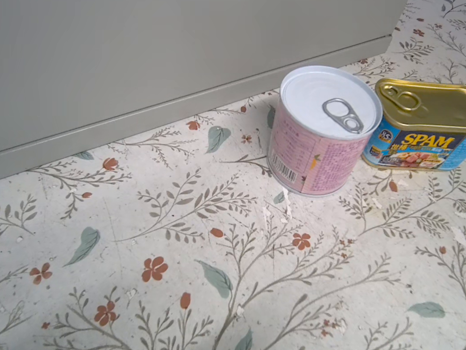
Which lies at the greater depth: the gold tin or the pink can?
The gold tin
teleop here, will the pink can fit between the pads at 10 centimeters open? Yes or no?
Yes
